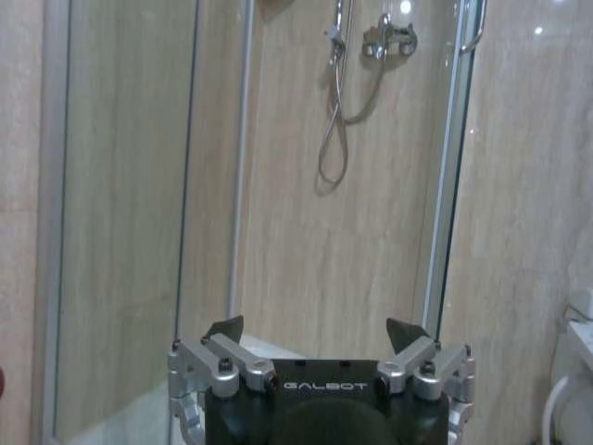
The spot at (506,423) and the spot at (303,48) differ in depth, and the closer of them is the spot at (506,423).
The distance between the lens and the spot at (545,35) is 101.9 cm.
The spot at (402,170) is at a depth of 117.3 cm.
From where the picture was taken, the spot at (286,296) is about 133.6 cm away.
